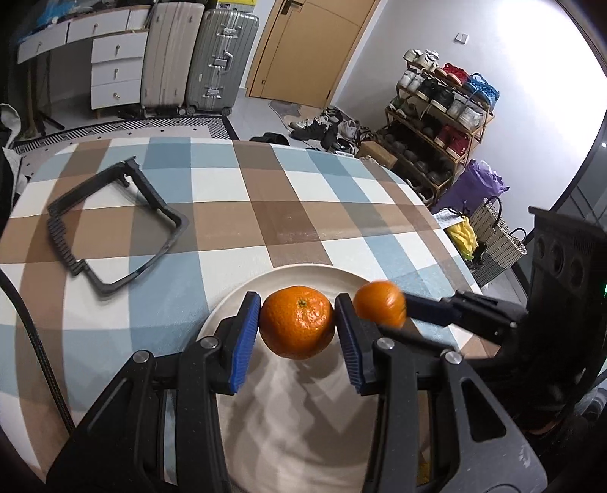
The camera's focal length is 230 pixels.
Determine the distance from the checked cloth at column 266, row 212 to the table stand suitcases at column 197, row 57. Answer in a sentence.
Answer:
Taking depth into account, the checked cloth at column 266, row 212 and the table stand suitcases at column 197, row 57 are 1349 millimetres apart.
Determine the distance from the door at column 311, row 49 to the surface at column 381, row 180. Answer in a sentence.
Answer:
Taking depth into account, the door at column 311, row 49 and the surface at column 381, row 180 are 1970 millimetres apart.
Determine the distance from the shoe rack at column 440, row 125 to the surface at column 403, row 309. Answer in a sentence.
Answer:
Taking depth into account, the shoe rack at column 440, row 125 and the surface at column 403, row 309 are 1554 millimetres apart.
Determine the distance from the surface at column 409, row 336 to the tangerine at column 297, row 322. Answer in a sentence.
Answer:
Taking depth into account, the surface at column 409, row 336 and the tangerine at column 297, row 322 are 60 millimetres apart.
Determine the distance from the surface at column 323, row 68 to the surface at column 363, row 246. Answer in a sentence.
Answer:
Taking depth into account, the surface at column 323, row 68 and the surface at column 363, row 246 are 2255 millimetres apart.
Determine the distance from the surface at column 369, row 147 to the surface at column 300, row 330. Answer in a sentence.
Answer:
Taking depth into account, the surface at column 369, row 147 and the surface at column 300, row 330 are 1476 millimetres apart.
